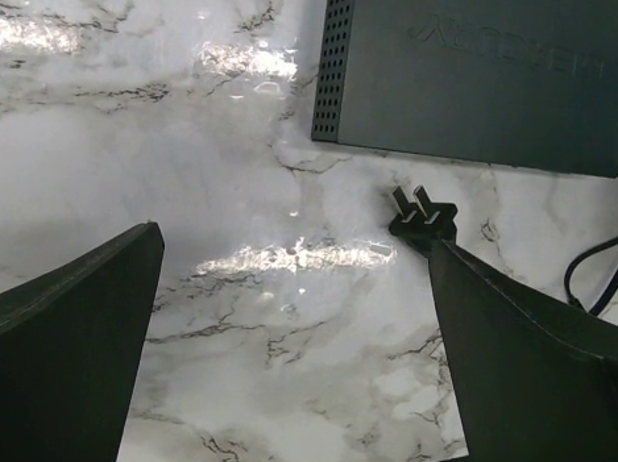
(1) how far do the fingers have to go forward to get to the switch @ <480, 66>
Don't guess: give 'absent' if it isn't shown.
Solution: ~9.3cm
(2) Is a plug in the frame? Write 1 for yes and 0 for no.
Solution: 1
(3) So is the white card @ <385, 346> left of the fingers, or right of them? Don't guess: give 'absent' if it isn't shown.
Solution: absent
